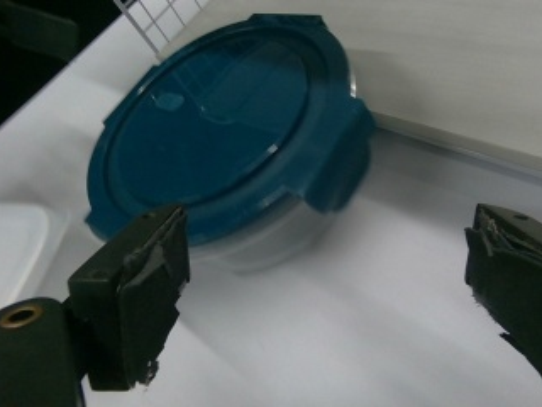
**distance from pixel (199,117) to pixel (219,134) (meters)? Use a full sentence.**
Taking depth into account, pixel (199,117) and pixel (219,134) are 0.021 m apart.

**which of pixel (344,241) and pixel (94,348) does the camera see from farther away
Use a full sentence.**
Comparing pixel (344,241) with pixel (94,348), the object at greater depth is pixel (344,241).

**I need to know if pixel (288,236) is closer than 0.09 m to the camera.**
no

**Could you estimate how far pixel (199,117) is from the camera (meters)? Use a full sentence.**
From the viewpoint of this photo, pixel (199,117) is 0.186 m away.

**What's the difference between how far pixel (205,60) is and how far pixel (219,134) is from the camera (meters)? Use a full sentence.**
Relative to the camera, pixel (205,60) is deeper than pixel (219,134) by 0.039 m.

**In this picture, how far from the camera is pixel (434,260) (meters)? Use a full sentence.**
The z-distance from the camera to pixel (434,260) is 0.172 m.

